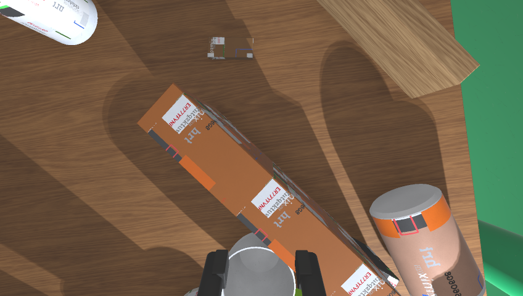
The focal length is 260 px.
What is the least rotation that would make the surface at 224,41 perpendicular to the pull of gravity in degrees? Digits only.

0

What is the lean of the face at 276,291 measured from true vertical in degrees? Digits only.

8

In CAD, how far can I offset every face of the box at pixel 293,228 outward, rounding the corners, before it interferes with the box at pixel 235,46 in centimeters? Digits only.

6

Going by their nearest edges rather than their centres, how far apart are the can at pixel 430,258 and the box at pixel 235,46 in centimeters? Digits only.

22

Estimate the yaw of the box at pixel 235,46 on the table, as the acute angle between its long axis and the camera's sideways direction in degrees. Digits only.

1

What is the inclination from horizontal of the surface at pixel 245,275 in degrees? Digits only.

73

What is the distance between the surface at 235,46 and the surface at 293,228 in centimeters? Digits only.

23

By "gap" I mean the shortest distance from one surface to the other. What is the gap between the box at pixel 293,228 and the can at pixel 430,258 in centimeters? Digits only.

3

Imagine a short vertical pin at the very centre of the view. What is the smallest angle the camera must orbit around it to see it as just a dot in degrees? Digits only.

2

